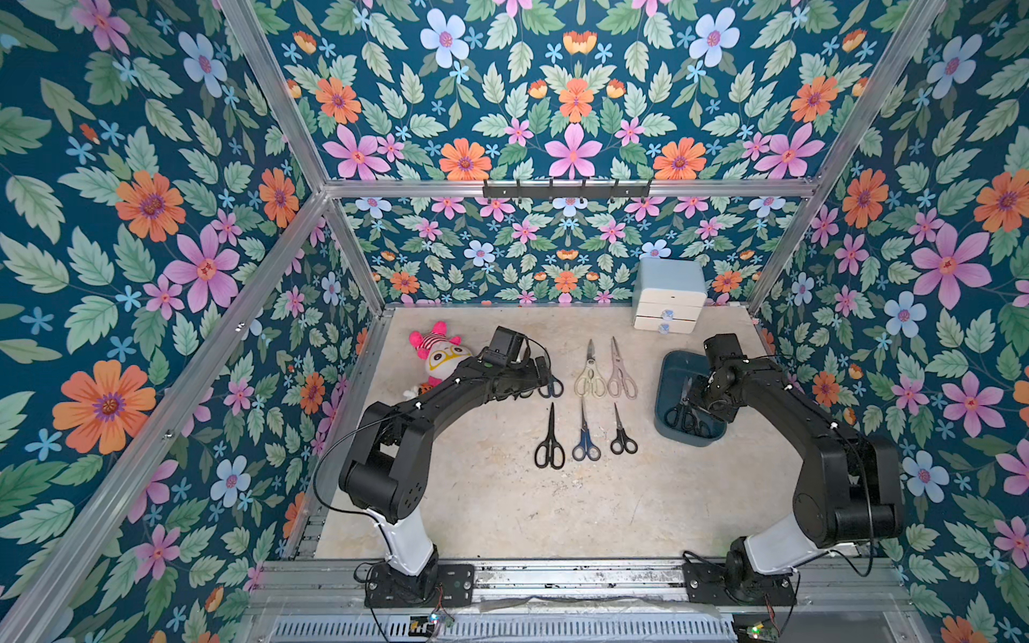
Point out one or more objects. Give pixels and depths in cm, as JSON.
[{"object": "small black scissors", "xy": [621, 442], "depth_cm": 93.7}, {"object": "pink scissors", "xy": [620, 382], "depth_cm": 105.2}, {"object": "cream yellow scissors", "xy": [590, 380], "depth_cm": 104.6}, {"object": "small white drawer cabinet", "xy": [668, 294], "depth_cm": 106.0}]
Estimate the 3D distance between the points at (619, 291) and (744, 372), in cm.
63.7
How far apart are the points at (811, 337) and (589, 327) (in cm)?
58.0
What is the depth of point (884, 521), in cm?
45.4
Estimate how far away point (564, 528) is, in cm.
82.6
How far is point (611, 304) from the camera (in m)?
1.265
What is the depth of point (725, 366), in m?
0.694
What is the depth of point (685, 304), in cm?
109.2
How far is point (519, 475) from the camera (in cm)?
89.3
